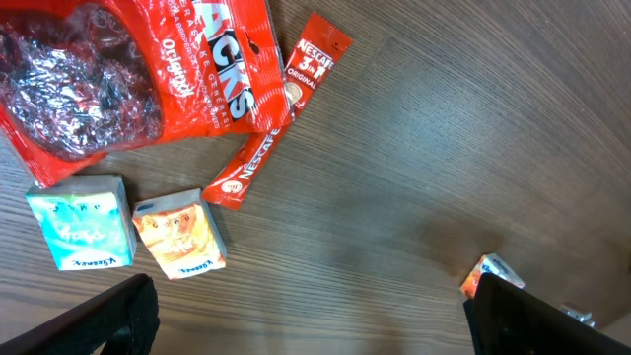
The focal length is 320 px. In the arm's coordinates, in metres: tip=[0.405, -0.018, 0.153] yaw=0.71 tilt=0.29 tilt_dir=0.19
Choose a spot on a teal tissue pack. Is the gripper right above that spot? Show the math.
Teal tissue pack: at (80, 208)
Spot straight below the gripper: (261, 108)
Error right in the image ≈ -0.125 m
Error up in the image ≈ -0.057 m
Image right, in the arm's axes = (cos(yaw), sin(yaw)) = (cos(0.71), sin(0.71)) = (0.758, 0.652)
Image up, in the arm's axes = (-sin(yaw), cos(yaw)) = (-0.652, 0.758)
Move = error right × image right + error up × image up = -0.125 × (0.758, 0.652) + (-0.057) × (-0.652, 0.758) = (-0.058, -0.125) m
Target = tip + move = (0.405, -0.018) + (-0.058, -0.125) = (0.347, -0.143) m
Distance to move = √((-0.058)² + (-0.125)²) = 0.138 m
Lined up (within 0.02 m)? 0.138 ≥ 0.02, so no
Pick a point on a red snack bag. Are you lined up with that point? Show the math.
Red snack bag: at (132, 73)
Spot straight below the gripper: (261, 108)
Error right in the image ≈ -0.065 m
Error up in the image ≈ 0.032 m
Image right, in the arm's axes = (cos(yaw), sin(yaw)) = (cos(0.71), sin(0.71)) = (0.758, 0.652)
Image up, in the arm's axes = (-sin(yaw), cos(yaw)) = (-0.652, 0.758)
Move = error right × image right + error up × image up = -0.065 × (0.758, 0.652) + 0.032 × (-0.652, 0.758) = (-0.070, -0.018) m
Target = tip + move = (0.405, -0.018) + (-0.070, -0.018) = (0.335, -0.036) m
Distance to move = √((-0.070)² + (-0.018)²) = 0.072 m
Lined up (within 0.02 m)? 0.072 ≥ 0.02, so no
